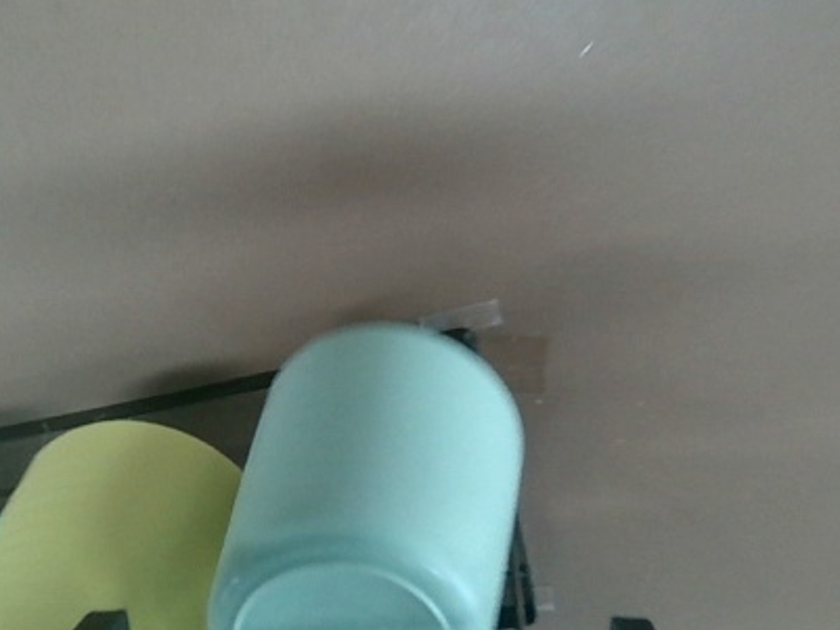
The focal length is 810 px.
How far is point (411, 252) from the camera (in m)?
0.29
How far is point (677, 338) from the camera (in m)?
0.30
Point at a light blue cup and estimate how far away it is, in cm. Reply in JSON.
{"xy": [371, 526], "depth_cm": 16.5}
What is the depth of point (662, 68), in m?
0.27
